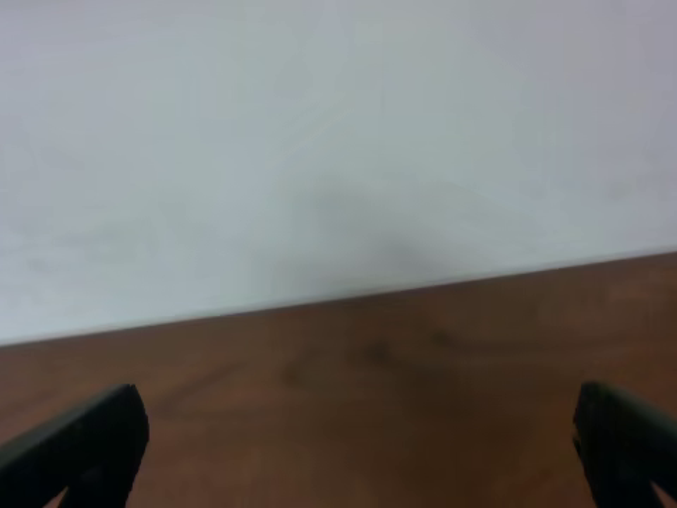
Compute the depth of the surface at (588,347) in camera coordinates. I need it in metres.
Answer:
0.491
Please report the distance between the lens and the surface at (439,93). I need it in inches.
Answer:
14.6
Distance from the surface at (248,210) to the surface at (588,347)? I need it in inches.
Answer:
15.4
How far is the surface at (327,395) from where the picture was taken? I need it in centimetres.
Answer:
46.8
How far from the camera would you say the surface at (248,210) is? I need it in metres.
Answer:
0.432
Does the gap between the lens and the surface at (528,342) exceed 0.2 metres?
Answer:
yes
